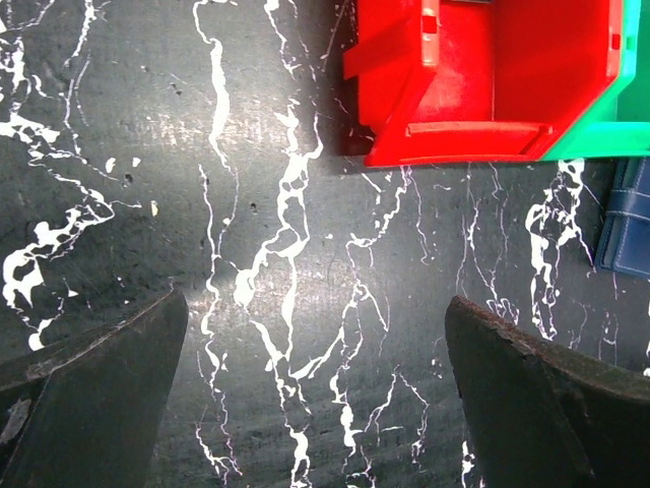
Operator: What's the distance to the point at (559, 90) from the camera position? Use inches. Answer in a sentence.
Robot: It's 9.8 inches away.
Operator: The point at (517, 444) is it farther from camera than the point at (145, 381)? Return a boolean.
Robot: False
Operator: Can you tell how far the point at (184, 331) is from the camera? Use inches. Tell me briefly.
Robot: 5.8 inches or so.
Operator: Which is further into the scene, the point at (461, 436) or the point at (140, 363)? Answer in a sentence.
Robot: It would be the point at (461, 436).
